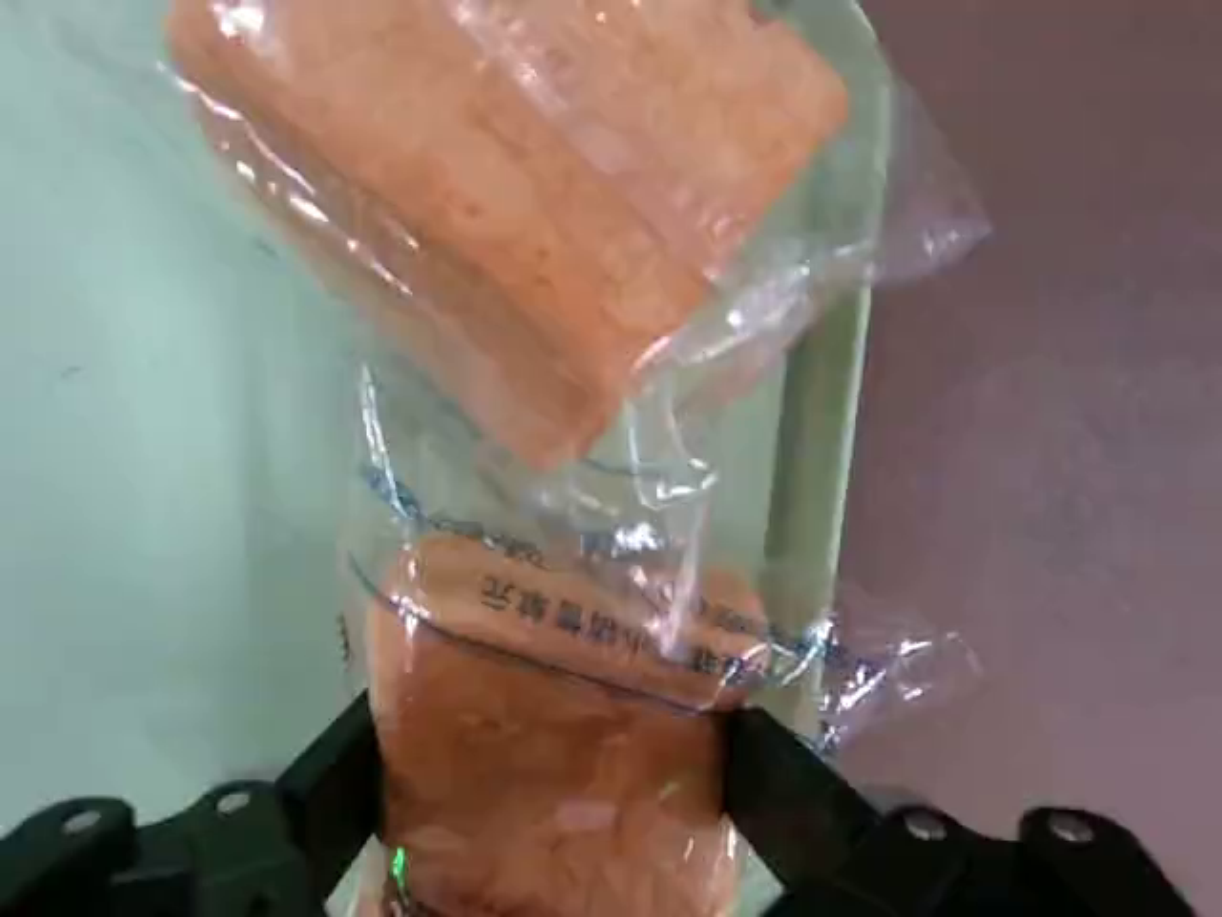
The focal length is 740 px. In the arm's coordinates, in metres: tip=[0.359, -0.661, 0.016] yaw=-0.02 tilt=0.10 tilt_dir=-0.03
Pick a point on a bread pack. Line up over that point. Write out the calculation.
Bread pack: pixel (556, 767)
Going straight down, the gripper lands at: (575, 709)
Offset right in the picture ≈ -0.003 m
Offset up in the picture ≈ 0.008 m, after correcting for the viewing angle (in raw pixels, the point is below the landing spot)
Picture right, in the arm's axes = (cos(yaw), sin(yaw)) = (cos(-0.02), sin(-0.02)) = (1.000, -0.020)
Picture up, in the arm's axes = (-sin(yaw), cos(yaw)) = (0.020, 1.000)
Move = offset right * picture right + offset up * picture up = -0.003 * (1.000, -0.020) + 0.008 * (0.020, 1.000) = (-0.003, 0.008) m
New position = tip + move = (0.359, -0.661) + (-0.003, 0.008) = (0.356, -0.653) m
Length of the move = sqrt((-0.003)^2 + 0.008^2) = 0.009 m
Lined up before moving (within 0.02 m)? 0.009 < 0.02, so yes
